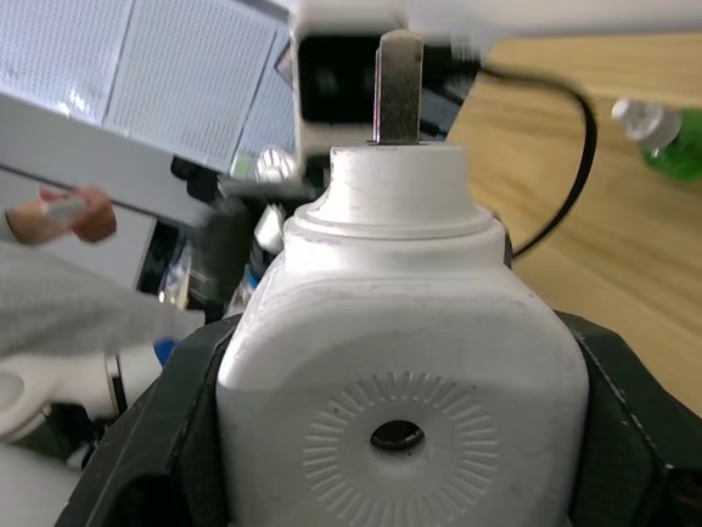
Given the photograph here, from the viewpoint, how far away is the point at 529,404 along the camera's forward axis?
0.228ft

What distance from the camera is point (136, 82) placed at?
49.82 inches

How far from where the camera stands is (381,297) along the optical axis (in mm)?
67

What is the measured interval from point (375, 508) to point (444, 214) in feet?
0.158

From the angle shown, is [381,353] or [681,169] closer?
[381,353]

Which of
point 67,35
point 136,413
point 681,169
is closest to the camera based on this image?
point 136,413

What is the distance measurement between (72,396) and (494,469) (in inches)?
13.93

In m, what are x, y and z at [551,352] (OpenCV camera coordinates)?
(0.029, 0.013, 0.068)

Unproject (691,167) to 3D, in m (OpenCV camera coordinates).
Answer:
(0.229, -0.064, 0.317)

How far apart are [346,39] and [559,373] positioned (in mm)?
162

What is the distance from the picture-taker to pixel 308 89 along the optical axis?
0.195 m

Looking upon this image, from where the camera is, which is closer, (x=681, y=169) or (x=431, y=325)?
(x=431, y=325)

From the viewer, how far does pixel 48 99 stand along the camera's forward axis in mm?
1239

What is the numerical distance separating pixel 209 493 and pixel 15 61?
1.490 metres

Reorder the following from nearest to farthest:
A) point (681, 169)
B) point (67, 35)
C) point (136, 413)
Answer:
point (136, 413), point (681, 169), point (67, 35)

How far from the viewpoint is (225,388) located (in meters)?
0.068

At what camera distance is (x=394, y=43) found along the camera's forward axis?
0.254 feet

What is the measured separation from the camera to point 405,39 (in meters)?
0.077

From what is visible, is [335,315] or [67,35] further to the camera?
[67,35]

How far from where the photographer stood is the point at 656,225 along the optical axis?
1.102ft

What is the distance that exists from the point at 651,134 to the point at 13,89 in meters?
1.447

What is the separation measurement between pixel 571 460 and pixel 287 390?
0.045 m

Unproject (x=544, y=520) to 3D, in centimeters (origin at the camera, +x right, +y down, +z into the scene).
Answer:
(3.1, 4.1, 7.5)
